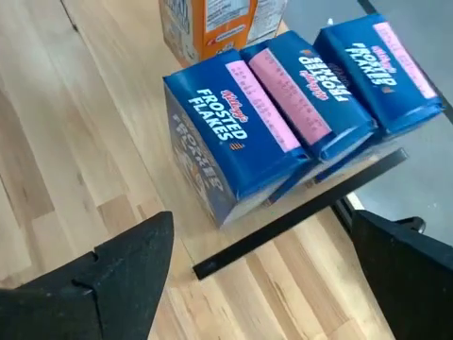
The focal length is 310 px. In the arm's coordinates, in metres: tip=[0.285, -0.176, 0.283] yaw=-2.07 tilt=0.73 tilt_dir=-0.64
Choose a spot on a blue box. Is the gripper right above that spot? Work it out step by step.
Blue box: pixel (238, 150)
Where the gripper would land: (231, 253)
Offset right in the picture ≈ -0.008 m, after correcting for the viewing angle (in raw pixels, the point is right of the landing spot)
Offset up in the picture ≈ 0.036 m
Picture right, in the arm's axes = (cos(yaw), sin(yaw)) = (cos(-2.07), sin(-2.07)) = (-0.479, -0.878)
Picture up, in the arm's axes = (-sin(yaw), cos(yaw)) = (0.878, -0.479)
Move = offset right × picture right + offset up × picture up = -0.008 × (-0.479, -0.878) + 0.036 × (0.878, -0.479) = (0.035, -0.010) m
Target = tip + move = (0.285, -0.176) + (0.035, -0.010) = (0.320, -0.186) m
Length of the move = √(0.035² + (-0.010)²) = 0.036 m
Lined up (within 0.02 m)? 0.036 ≥ 0.02, so no
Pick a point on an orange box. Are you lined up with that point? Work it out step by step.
Orange box: pixel (209, 26)
Where the gripper would land: (231, 253)
Offset right in the picture ≈ -0.025 m
Offset up in the picture ≈ 0.144 m
Picture right, in the arm's axes = (cos(yaw), sin(yaw)) = (cos(-2.07), sin(-2.07)) = (-0.479, -0.878)
Picture up, in the arm's axes = (-sin(yaw), cos(yaw)) = (0.878, -0.479)
Move = offset right × picture right + offset up × picture up = -0.025 × (-0.479, -0.878) + 0.144 × (0.878, -0.479) = (0.138, -0.047) m
Target = tip + move = (0.285, -0.176) + (0.138, -0.047) = (0.423, -0.223) m
Length of the move = √(0.138² + (-0.047)²) = 0.146 m
Lined up (within 0.02 m)? 0.146 ≥ 0.02, so no
